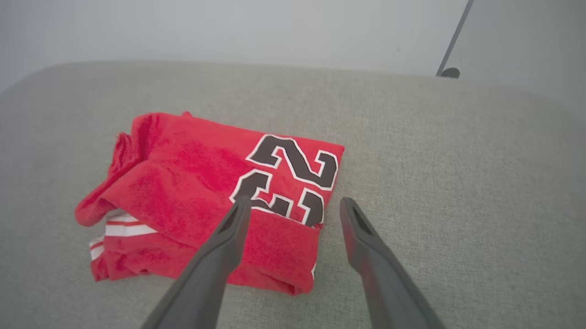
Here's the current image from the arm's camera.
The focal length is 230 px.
The surface at (333, 17) — depth?
=> 485 millimeters
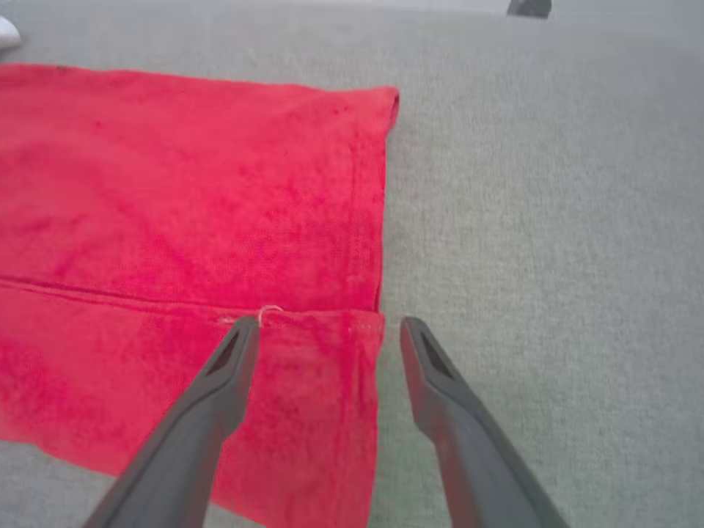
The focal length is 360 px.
The surface at (680, 468) — depth?
=> 173 millimeters
